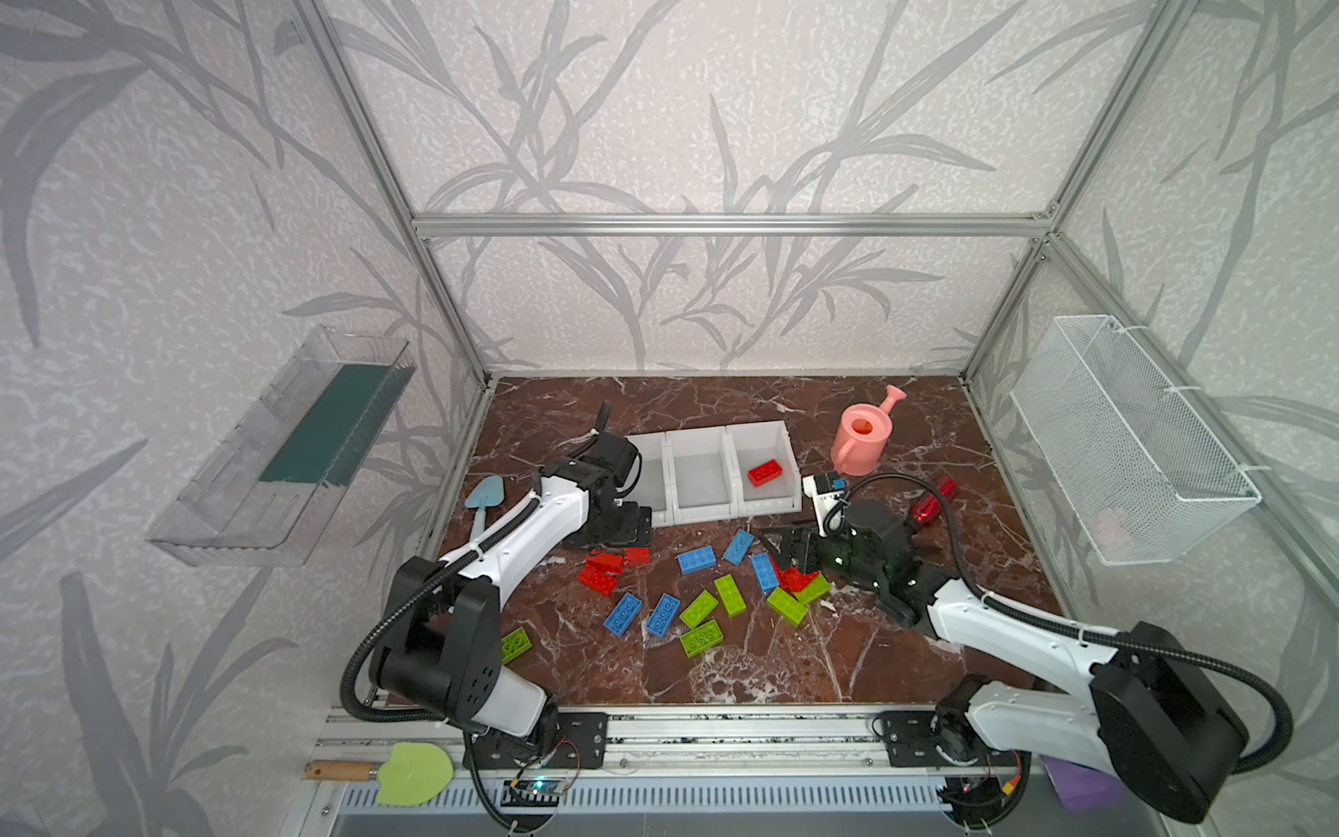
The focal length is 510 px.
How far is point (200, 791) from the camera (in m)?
0.583
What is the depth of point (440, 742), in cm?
76.5
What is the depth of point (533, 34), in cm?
75.3
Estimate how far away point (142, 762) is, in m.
0.526
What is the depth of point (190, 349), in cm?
57.1
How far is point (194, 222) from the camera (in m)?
0.576
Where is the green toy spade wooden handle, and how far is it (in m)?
(411, 775), 0.723 m
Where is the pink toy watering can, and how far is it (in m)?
(859, 443), 0.972 m
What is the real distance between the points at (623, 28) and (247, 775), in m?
1.120
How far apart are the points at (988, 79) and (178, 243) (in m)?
1.104
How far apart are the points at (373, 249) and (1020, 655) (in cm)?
110.0
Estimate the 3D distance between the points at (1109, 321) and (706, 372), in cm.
77.4
